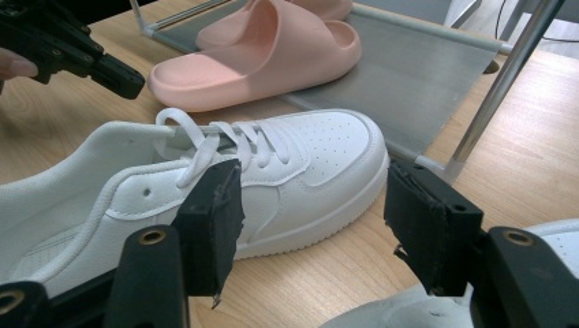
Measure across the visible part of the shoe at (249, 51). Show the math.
Actual size ~ 23.3 cm
Edge pixels: (149, 77), (349, 27)
Size in pixels = sqrt((349 - 149)**2 + (77 - 27)**2) = 206 px
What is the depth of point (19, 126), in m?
0.33
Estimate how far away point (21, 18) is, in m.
0.23
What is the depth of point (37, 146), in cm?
30.3
